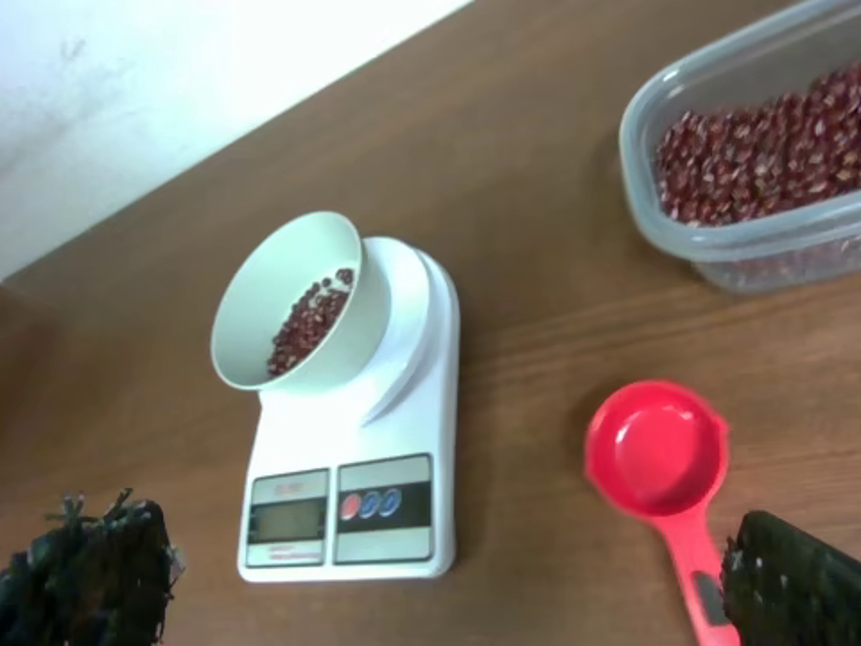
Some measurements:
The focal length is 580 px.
Is the gripper's aim off the white bowl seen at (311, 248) by no more than 5 centimetres? Reply YES or NO.
NO
How far forward along the gripper's pointing direction does the white bowl sit relative to the gripper's fingertips? A rough figure will do. Say it as you would aloud.
thirty-one centimetres
Which way is the red scoop from the fingertips, left or right, and how far? A rough figure will do. Say it as you would aloud.
nine centimetres right
The red scoop: how far in front of the fingers, along the direction the hand points? A rough figure will do. Say it as you would aloud.
fifteen centimetres
